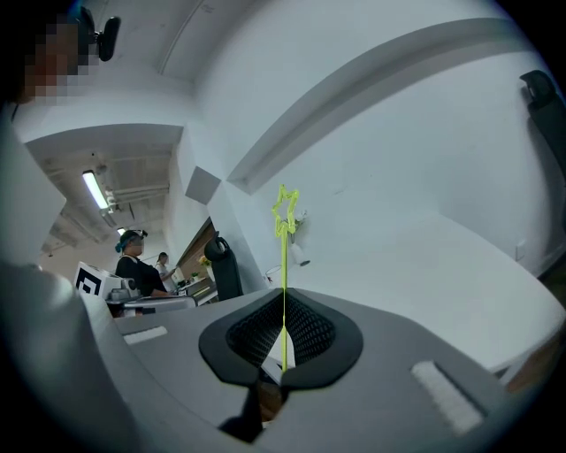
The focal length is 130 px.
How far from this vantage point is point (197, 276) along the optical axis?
2.410m

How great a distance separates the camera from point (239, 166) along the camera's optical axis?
2.599 feet

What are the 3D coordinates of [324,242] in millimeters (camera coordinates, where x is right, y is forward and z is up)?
(224, 727, -104)

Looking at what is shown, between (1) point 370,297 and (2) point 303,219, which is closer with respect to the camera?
(1) point 370,297

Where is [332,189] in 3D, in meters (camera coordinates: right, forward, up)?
(0.243, 0.631, 0.172)

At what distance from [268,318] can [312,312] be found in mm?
32

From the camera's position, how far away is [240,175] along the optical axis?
2.988 ft

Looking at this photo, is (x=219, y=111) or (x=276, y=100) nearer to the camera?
(x=276, y=100)

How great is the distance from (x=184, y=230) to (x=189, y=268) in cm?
165.6

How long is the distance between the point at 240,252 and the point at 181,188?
5.491ft

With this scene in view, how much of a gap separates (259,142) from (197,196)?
0.728 metres

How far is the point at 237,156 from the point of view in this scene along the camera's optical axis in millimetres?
750

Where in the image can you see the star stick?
[285, 216]

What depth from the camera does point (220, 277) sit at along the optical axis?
2.782 feet

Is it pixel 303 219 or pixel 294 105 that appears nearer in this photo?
pixel 294 105

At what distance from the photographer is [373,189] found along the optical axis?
1.713ft

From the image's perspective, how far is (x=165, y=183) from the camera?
7.475 ft

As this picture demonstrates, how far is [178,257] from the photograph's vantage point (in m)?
3.150
